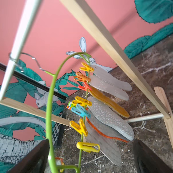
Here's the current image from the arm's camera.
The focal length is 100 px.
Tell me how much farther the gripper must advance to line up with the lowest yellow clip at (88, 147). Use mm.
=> around 74 millimeters
